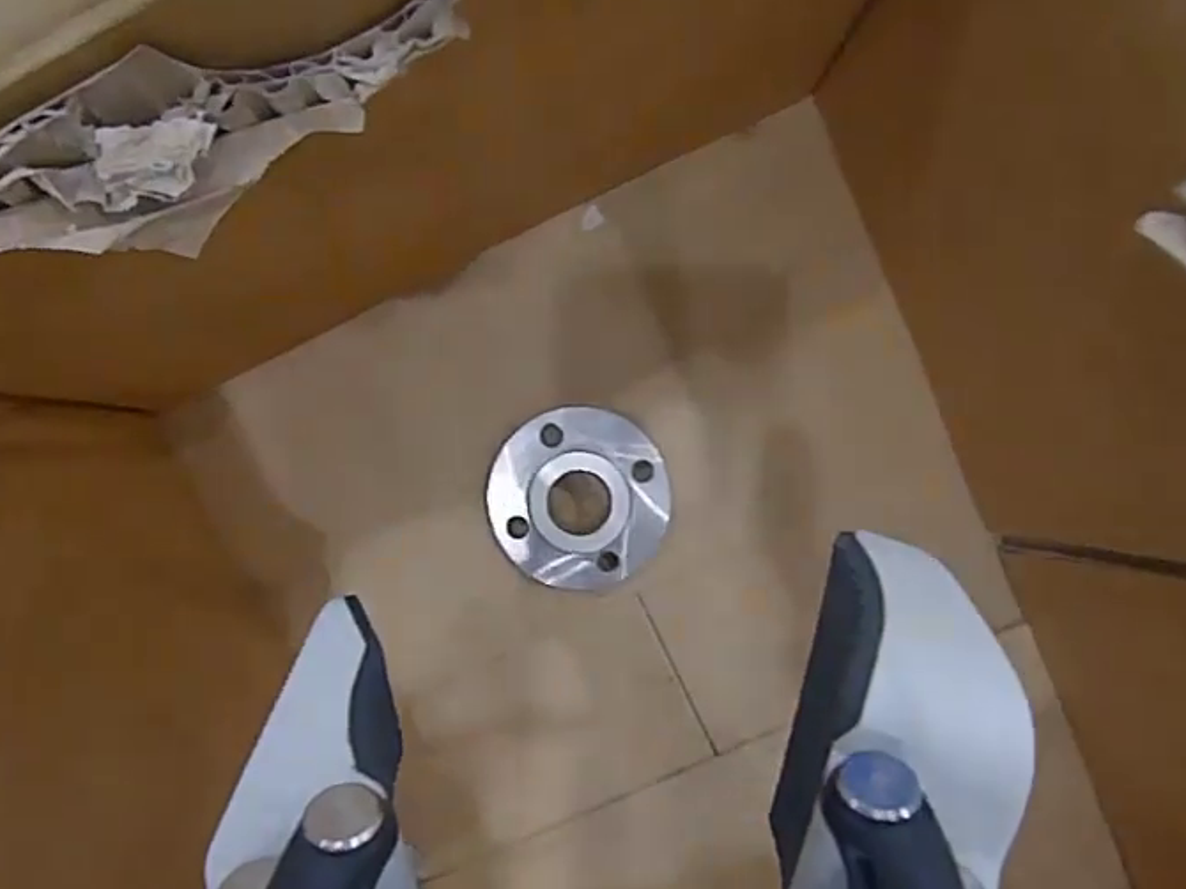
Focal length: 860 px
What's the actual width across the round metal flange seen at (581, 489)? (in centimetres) 5.7 centimetres
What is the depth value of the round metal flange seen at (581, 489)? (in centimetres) 27.1 centimetres
